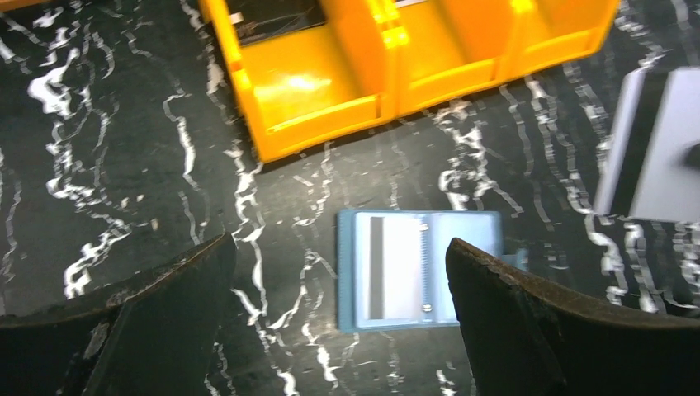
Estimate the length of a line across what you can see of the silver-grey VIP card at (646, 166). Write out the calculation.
Real span ≈ 8.4 cm
Opposite edges: (646, 71), (646, 219)
Apparent span = 219 − 71 = 148 px
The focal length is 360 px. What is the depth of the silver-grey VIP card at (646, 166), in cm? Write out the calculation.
Distance from the camera = focal length × real span ÷ apparent span = 360 × 8.4 ÷ 148 = 20.4 cm
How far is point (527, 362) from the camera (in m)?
0.084
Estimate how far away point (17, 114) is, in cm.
27.3
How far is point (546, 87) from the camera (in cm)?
38.3
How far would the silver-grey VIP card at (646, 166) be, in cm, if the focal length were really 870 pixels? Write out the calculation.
Distance from the camera = focal length × real span ÷ apparent span = 870 × 8.4 ÷ 148 = 49.4 cm
